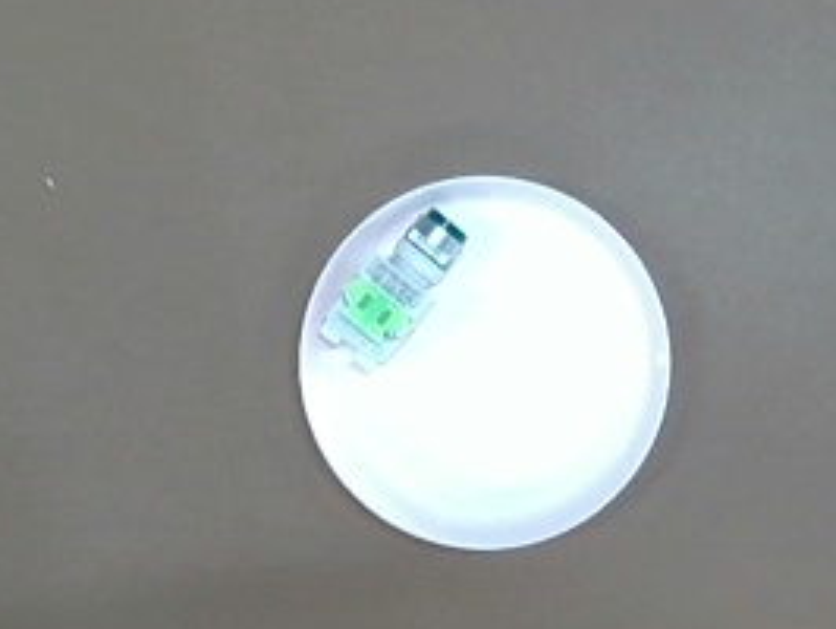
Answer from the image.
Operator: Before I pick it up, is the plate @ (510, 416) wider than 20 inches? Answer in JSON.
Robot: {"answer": false}
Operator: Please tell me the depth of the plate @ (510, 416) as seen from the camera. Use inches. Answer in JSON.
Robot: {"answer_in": 24.4}
